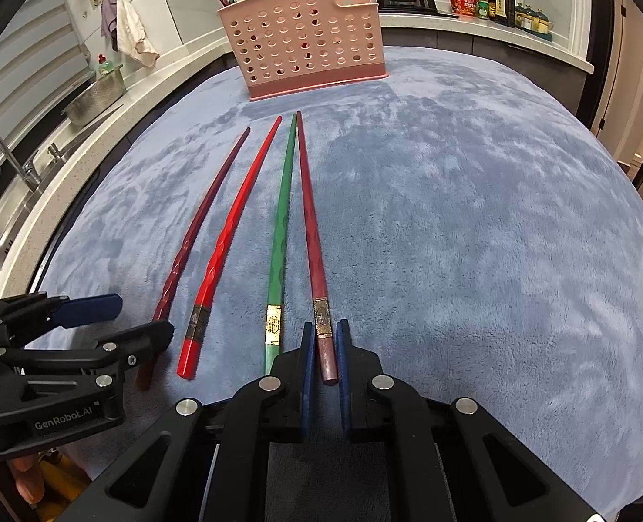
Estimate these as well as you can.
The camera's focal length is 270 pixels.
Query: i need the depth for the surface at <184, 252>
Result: About 16.4 centimeters.
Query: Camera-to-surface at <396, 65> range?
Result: About 29.8 centimeters.
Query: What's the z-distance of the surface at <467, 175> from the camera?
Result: About 15.4 centimeters.
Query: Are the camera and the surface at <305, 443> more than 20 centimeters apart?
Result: Nope.
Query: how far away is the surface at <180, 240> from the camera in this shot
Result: About 17.5 centimeters.
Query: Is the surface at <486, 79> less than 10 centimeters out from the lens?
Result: Nope.
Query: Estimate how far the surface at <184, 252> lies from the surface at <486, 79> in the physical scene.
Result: About 39.3 centimeters.
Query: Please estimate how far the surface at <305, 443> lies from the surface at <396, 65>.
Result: About 42.4 centimeters.
